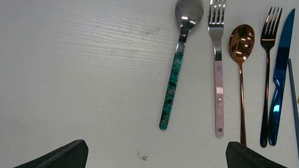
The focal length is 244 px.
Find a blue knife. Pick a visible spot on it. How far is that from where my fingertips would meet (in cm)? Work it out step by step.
Where the fingertips would meet: pixel (155, 146), depth: about 14.9 cm
Blue knife: pixel (280, 77), depth: about 37.6 cm
Forward = object depth - fingertip depth = 37.6 - 14.9 = 22.7 cm
Right of the fingertips: about 18.4 cm
Down from the fingertips: about -8.1 cm
Straight-line distance = sqrt(forward^2 + right^2 + down^2) = sqrt(22.7^2 + 18.4^2 + (-8.1)^2) = 30.3 cm
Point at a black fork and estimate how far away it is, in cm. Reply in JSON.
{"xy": [268, 71], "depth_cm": 37.4}
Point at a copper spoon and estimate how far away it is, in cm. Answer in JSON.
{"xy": [240, 61], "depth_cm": 36.7}
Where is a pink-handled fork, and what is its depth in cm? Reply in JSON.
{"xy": [218, 65], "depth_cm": 36.3}
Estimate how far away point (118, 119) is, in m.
0.360
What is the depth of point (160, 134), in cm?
36.6
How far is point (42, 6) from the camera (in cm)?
34.2
